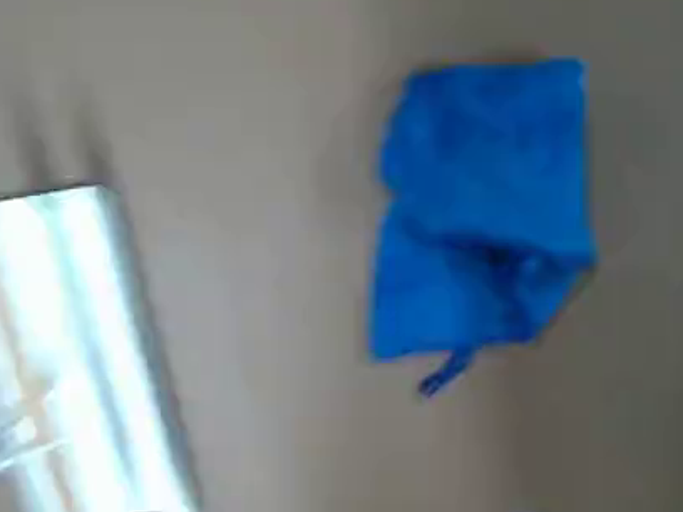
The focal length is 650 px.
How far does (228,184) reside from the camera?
15.51 inches

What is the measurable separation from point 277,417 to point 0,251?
195mm

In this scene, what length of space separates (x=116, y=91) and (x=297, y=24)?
0.110 metres

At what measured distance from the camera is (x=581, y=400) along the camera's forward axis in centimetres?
41.1

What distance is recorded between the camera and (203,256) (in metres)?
0.401

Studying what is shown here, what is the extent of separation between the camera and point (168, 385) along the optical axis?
0.416 metres

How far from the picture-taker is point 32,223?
0.396 metres

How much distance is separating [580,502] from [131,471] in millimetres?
304

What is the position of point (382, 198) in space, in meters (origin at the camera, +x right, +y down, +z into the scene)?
(0.025, -0.034, 0.394)

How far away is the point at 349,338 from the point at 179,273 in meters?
0.111

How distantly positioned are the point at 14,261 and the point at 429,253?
0.250 meters

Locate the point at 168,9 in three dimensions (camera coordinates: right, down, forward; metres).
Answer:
(-0.095, -0.136, 0.378)

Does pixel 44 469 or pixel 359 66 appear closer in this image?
pixel 359 66

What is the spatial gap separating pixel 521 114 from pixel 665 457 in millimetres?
250

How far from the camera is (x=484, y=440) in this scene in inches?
16.46

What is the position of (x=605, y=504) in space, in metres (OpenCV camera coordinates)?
(0.182, 0.171, 0.424)

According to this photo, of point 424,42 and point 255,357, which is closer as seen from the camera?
point 424,42

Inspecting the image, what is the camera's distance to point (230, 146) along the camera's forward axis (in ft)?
1.280

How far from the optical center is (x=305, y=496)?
42.8 cm

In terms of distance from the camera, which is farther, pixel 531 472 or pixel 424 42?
pixel 531 472

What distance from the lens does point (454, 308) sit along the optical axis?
0.401 m
